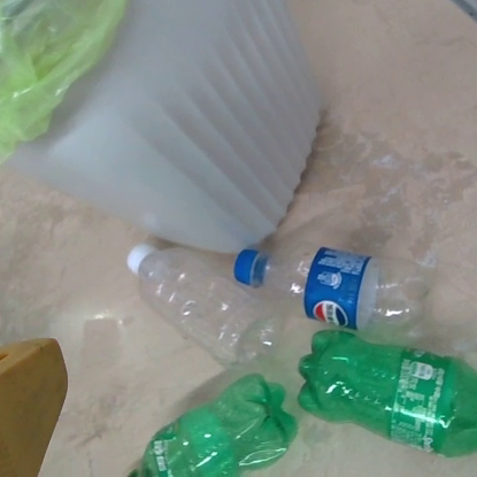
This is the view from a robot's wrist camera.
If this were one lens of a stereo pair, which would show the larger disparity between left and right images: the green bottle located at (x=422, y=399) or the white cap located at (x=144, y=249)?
the green bottle

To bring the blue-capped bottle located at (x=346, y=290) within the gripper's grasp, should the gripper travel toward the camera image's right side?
yes

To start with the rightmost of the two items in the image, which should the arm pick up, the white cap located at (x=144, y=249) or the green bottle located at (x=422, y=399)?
the green bottle

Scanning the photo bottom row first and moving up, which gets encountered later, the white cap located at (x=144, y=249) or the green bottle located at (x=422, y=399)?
the white cap

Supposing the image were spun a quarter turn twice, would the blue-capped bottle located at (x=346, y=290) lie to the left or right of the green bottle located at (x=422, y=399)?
right

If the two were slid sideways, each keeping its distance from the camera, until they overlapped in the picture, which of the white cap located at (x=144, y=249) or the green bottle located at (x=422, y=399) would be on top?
the green bottle

